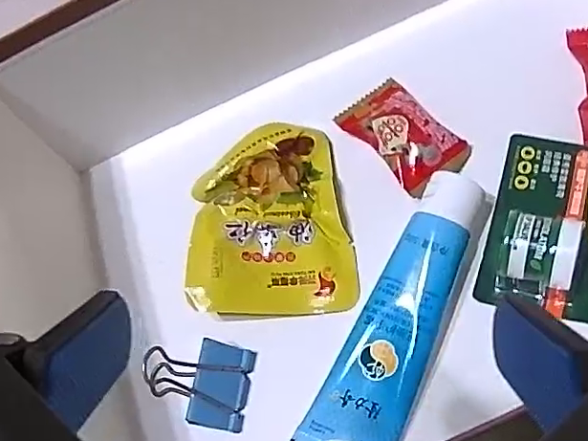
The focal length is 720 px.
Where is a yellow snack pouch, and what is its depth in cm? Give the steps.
Position in the image: (269, 226)
Edges: (191, 224), (346, 217)
Apparent size = sqrt((346 - 191)^2 + (224 - 217)^2) = 155 px
Physical size: about 7.7 cm
Depth = focal length * physical size / apparent size = 720 * 7.7 / 155 = 35.8 cm
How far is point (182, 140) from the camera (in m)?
0.41
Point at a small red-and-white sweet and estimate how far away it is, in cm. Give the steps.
Position in the image: (402, 135)
Edges: (383, 158), (429, 112)
Apparent size = sqrt((429 - 383)^2 + (158 - 112)^2) = 65 px
Physical size: about 3.3 cm
Depth = focal length * physical size / apparent size = 720 * 3.3 / 65 = 36.6 cm
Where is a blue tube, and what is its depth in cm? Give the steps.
Position in the image: (393, 331)
Edges: (366, 301), (442, 342)
Apparent size = sqrt((442 - 366)^2 + (342 - 301)^2) = 86 px
Physical size: about 3.9 cm
Depth = focal length * physical size / apparent size = 720 * 3.9 / 86 = 32.7 cm
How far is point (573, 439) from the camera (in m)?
0.07
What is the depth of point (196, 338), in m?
0.34
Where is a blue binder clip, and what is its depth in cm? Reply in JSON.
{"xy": [216, 379], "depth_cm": 31.7}
